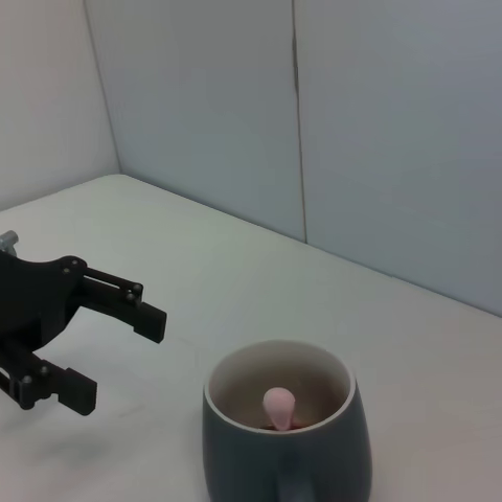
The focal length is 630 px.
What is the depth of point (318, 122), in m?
0.569
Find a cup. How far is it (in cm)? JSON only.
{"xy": [287, 432], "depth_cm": 30.2}
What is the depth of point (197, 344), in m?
0.519
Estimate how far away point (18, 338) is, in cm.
33.6
